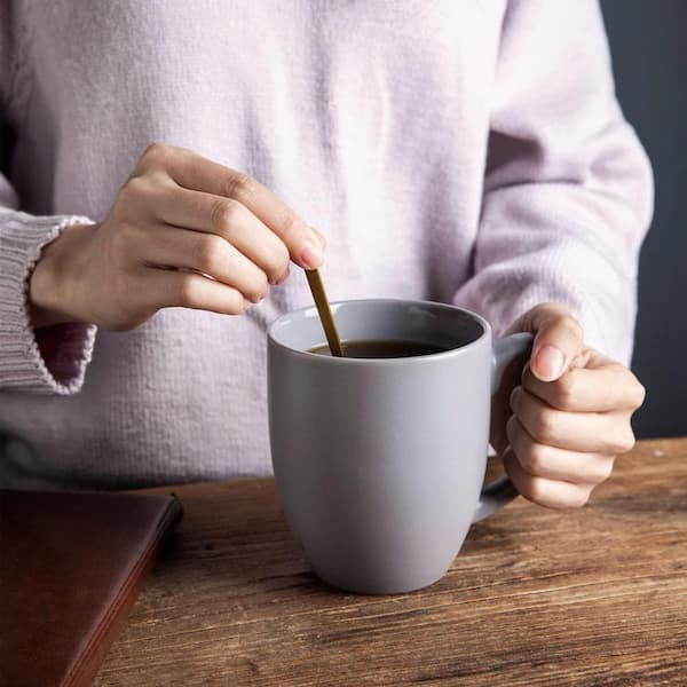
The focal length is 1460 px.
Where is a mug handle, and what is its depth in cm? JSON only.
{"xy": [498, 368], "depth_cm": 61.5}
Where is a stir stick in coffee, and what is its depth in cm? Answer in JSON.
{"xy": [324, 312], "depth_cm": 59.8}
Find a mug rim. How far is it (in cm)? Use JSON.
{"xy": [377, 362], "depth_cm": 55.1}
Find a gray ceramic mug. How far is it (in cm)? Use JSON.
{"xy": [385, 440], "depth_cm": 56.3}
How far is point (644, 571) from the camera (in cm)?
61.2
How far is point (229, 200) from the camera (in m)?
0.577
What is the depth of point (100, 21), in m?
0.734
